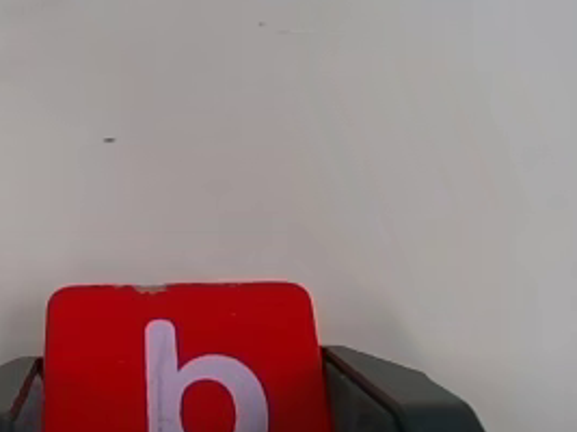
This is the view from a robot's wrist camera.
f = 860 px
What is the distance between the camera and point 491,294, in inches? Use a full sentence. Point 491,294 is at a depth of 4.6 in.
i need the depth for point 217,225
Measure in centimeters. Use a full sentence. The depth of point 217,225 is 12.3 cm.
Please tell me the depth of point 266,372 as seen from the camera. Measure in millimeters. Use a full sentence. Point 266,372 has a depth from the camera of 94 mm.
